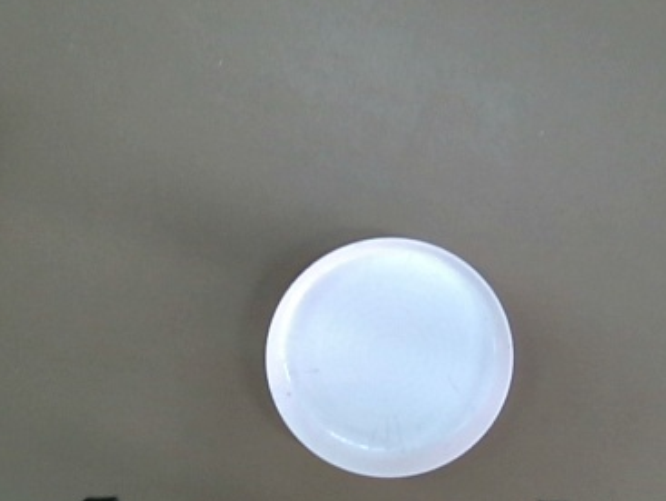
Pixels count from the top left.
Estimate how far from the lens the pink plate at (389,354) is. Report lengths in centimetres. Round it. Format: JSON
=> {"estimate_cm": 53}
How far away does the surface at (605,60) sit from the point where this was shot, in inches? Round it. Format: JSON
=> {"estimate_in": 20}
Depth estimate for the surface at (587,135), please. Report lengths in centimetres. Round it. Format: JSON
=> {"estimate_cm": 51}
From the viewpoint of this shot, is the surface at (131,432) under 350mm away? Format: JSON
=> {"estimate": false}
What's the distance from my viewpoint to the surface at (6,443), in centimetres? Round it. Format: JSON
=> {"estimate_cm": 57}
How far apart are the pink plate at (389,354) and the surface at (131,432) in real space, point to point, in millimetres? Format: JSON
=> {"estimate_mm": 212}
